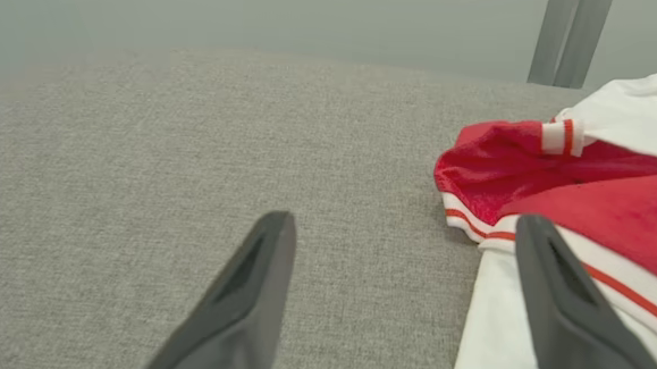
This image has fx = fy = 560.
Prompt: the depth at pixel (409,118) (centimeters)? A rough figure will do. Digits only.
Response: 34

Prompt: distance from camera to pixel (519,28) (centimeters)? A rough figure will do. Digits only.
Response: 68

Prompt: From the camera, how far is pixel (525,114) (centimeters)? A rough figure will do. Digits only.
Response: 36

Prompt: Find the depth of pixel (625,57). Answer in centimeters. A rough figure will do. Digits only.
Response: 68

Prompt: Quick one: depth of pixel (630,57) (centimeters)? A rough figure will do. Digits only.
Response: 68

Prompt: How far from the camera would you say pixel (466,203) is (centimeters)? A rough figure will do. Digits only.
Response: 25

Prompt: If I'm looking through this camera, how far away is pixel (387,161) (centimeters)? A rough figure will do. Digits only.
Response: 30

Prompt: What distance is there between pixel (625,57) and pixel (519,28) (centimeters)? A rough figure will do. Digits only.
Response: 15

